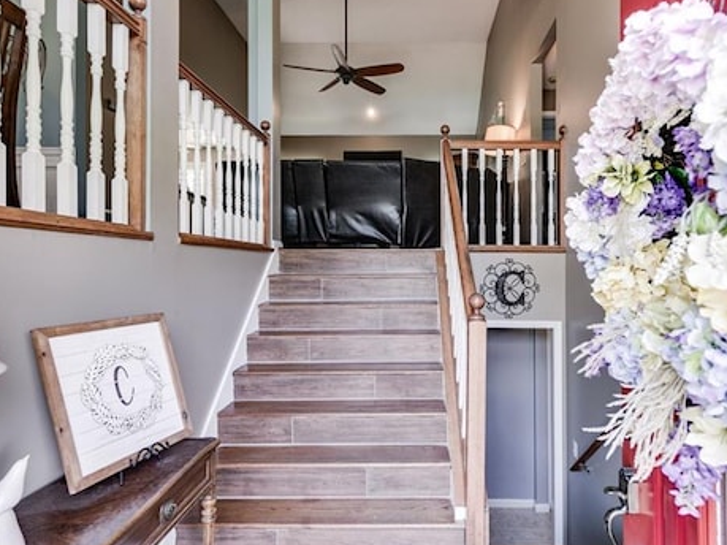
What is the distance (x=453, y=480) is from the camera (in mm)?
2336

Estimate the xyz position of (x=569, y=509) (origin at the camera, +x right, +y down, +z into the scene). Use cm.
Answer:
(156, 179, 369)

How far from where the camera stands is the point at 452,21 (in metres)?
7.03

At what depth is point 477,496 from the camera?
2.12 m

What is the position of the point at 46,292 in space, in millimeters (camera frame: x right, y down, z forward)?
(-911, 57, 1564)

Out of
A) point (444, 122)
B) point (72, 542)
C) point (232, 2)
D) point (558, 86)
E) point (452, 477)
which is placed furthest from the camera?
point (444, 122)

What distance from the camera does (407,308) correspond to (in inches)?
128

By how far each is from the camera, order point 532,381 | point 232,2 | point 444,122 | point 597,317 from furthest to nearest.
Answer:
point 444,122 → point 232,2 → point 532,381 → point 597,317

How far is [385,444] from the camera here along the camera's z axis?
264 centimetres

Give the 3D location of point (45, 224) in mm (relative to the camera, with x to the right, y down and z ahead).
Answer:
(-902, -139, 1538)

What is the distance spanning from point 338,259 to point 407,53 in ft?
18.8

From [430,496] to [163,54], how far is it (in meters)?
2.32

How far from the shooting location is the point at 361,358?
3.11m

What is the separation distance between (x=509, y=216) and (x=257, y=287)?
2.35 metres

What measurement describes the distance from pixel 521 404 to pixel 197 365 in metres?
3.57

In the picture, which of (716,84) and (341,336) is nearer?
(716,84)

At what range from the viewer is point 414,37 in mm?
7656

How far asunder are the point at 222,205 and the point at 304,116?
6864 mm

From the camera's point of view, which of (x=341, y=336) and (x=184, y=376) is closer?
(x=184, y=376)

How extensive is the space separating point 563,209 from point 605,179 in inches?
121

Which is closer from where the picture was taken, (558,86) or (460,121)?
(558,86)

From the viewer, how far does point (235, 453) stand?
2633 millimetres

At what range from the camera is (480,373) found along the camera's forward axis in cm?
207
